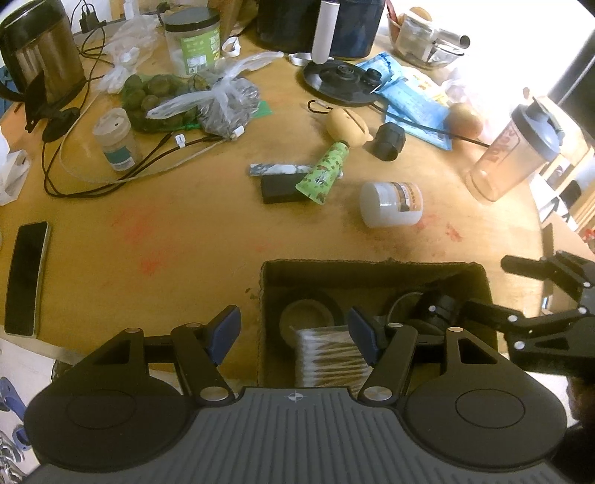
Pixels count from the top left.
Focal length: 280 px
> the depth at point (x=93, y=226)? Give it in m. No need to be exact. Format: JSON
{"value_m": 0.26}
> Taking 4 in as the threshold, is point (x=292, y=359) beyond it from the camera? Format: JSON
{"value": true}
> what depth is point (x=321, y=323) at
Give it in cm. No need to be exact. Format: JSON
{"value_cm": 24}
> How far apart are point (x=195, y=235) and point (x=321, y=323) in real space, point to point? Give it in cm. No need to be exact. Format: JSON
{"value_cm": 15}
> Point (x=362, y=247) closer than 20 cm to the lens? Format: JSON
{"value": false}
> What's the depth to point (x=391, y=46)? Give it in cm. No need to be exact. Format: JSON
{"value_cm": 53}
